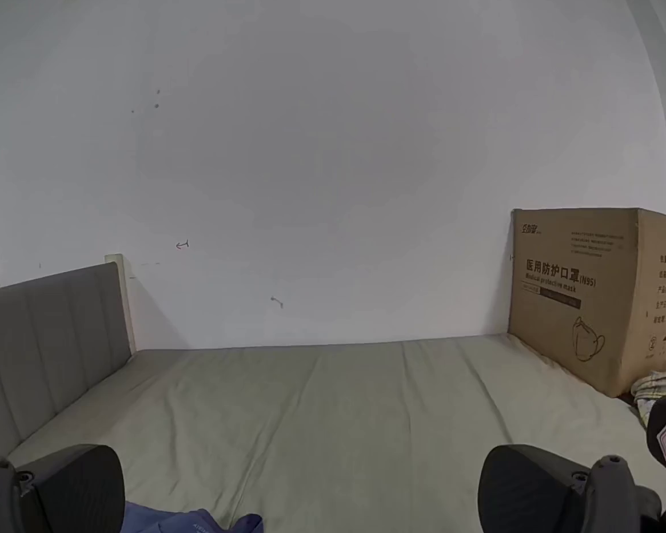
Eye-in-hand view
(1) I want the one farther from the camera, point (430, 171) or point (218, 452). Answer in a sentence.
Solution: Between point (430, 171) and point (218, 452), the object deeper in the scene is point (430, 171).
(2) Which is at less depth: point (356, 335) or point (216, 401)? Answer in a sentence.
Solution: Between point (356, 335) and point (216, 401), the lens is nearest to point (216, 401).
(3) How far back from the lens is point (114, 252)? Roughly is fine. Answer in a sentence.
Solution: The distance between the lens and point (114, 252) is 41 inches.
